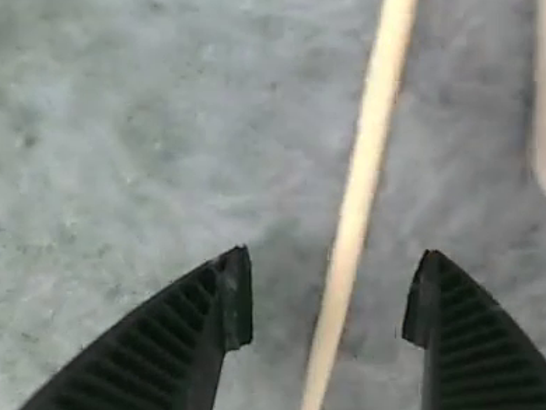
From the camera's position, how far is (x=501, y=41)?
14.4 centimetres

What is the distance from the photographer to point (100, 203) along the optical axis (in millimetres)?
138

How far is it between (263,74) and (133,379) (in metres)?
0.068

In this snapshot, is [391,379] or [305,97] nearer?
[305,97]

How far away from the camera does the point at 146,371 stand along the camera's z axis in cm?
9.8

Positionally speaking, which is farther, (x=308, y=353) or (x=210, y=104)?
(x=308, y=353)

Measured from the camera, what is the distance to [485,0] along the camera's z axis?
139mm

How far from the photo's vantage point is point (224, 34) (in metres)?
0.128

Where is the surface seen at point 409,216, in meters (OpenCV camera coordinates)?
(0.034, 0.003, 0.160)

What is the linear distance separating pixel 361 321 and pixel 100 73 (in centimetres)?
9.4

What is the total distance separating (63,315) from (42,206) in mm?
29

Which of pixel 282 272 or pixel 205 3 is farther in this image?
pixel 282 272

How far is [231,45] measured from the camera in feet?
0.425

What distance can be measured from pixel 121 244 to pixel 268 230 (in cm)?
3.4

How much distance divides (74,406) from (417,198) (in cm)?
9.7

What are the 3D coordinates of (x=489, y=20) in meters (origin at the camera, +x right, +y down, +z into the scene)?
(0.049, -0.042, 0.141)

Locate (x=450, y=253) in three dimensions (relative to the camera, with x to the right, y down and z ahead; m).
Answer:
(0.047, 0.013, 0.168)

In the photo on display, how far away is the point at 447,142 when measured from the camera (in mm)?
153

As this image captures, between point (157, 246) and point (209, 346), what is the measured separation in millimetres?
41

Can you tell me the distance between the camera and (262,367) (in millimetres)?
170

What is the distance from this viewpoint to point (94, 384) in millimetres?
94
